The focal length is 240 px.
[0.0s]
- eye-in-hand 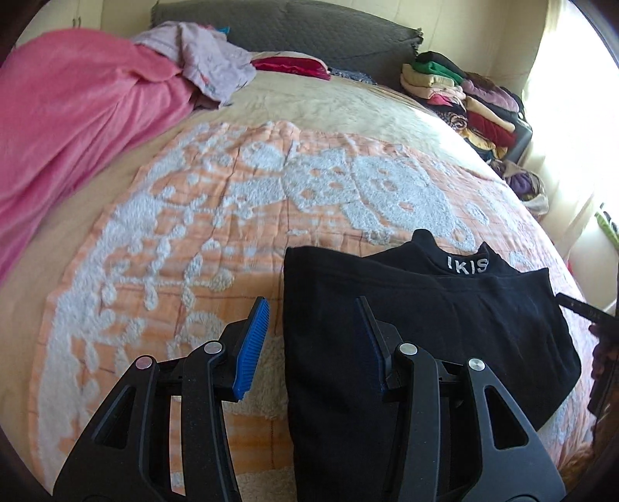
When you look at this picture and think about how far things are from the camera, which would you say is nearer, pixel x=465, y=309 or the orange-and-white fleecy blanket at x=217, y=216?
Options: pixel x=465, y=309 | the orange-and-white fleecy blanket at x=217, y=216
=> pixel x=465, y=309
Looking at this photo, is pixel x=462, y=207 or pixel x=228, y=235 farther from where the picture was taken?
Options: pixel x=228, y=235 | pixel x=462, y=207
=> pixel x=462, y=207
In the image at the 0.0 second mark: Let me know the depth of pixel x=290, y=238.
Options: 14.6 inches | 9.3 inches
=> 9.3 inches
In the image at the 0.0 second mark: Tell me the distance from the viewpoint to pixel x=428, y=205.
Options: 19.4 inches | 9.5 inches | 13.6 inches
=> 13.6 inches
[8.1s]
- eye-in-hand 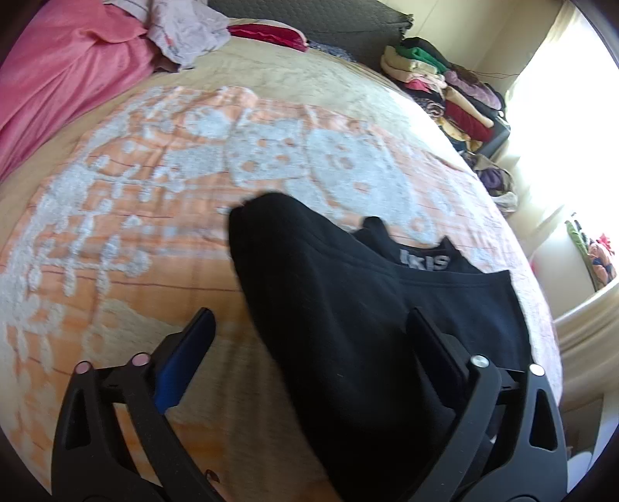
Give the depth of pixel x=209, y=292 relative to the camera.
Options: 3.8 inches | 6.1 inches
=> 6.1 inches
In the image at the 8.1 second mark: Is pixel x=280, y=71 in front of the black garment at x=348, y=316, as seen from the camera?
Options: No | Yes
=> No
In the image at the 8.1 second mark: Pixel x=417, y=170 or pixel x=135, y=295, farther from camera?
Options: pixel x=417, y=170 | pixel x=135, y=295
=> pixel x=417, y=170
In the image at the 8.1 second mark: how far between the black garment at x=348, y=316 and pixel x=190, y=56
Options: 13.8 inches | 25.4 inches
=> 25.4 inches
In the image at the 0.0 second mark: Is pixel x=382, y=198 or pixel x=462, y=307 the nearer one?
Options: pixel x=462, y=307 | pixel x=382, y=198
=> pixel x=462, y=307
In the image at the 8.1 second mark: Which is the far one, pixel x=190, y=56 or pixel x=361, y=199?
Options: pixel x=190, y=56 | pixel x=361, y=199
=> pixel x=190, y=56
